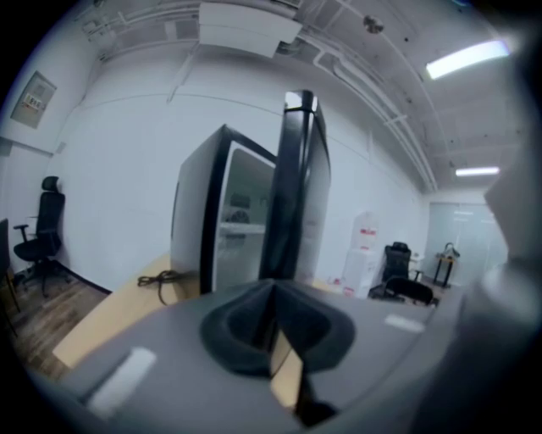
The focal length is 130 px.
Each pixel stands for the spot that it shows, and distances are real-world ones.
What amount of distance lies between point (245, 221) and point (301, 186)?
396mm

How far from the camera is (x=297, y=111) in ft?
0.358

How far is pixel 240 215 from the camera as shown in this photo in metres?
0.466

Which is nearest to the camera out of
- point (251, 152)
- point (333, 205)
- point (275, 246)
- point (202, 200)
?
point (275, 246)

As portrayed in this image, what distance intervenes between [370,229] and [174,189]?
203.0 cm

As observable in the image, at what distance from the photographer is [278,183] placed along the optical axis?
0.114 meters

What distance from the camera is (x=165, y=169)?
812 millimetres

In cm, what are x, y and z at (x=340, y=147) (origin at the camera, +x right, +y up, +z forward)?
(85.5, 88.9, 138.0)

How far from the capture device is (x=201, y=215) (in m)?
0.179

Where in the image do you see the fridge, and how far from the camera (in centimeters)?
(204, 213), 17.2 centimeters

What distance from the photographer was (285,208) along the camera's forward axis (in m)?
0.113

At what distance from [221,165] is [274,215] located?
13.0cm

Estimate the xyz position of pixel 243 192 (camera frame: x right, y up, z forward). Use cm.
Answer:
(-10.8, 9.3, 45.5)

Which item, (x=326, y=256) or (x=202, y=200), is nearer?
(x=202, y=200)

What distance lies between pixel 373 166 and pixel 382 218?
2.826 ft

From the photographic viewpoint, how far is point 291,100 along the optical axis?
0.361 feet

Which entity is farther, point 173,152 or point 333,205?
point 333,205

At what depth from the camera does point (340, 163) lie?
54.32 inches
